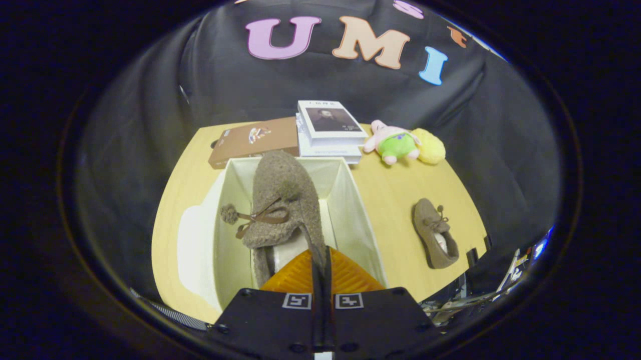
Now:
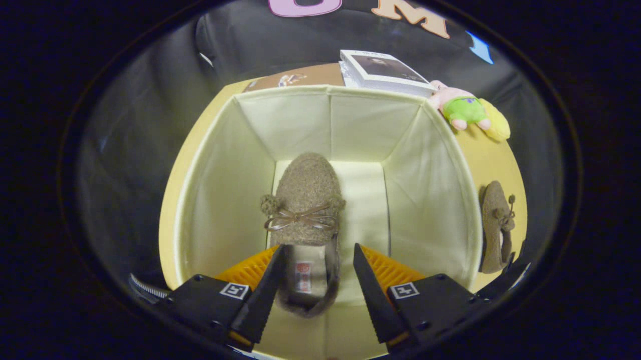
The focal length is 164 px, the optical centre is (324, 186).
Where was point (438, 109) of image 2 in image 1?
[373, 150]
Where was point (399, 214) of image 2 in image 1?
[338, 231]
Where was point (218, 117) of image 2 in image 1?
[224, 174]
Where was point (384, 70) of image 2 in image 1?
[329, 124]
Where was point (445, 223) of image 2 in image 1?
[358, 228]
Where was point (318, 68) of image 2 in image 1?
[280, 121]
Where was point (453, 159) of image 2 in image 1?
[355, 193]
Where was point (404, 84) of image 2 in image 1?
[341, 137]
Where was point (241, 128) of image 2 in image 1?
[233, 180]
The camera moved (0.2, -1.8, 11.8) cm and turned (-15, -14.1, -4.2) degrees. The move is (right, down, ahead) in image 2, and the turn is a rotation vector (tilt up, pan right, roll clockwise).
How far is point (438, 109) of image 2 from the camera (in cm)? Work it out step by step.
Same point in image 1: (373, 150)
Lens distortion: too large to triangulate
Estimated depth ≈ 33.7 cm
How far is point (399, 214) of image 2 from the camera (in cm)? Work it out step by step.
Same point in image 1: (338, 231)
Lens distortion: too large to triangulate
Estimated depth ≈ 20.1 cm
